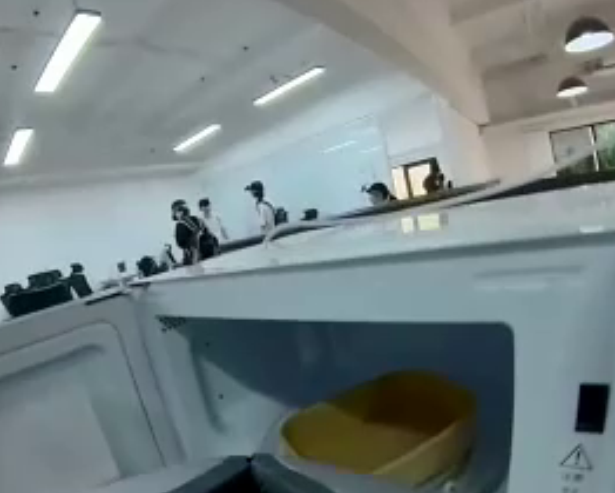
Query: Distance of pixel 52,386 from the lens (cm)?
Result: approximately 24.0 cm
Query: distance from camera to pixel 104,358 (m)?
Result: approximately 0.274 m
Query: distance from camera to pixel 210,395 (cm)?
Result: approximately 35.0 cm
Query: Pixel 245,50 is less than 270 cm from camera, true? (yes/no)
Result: no
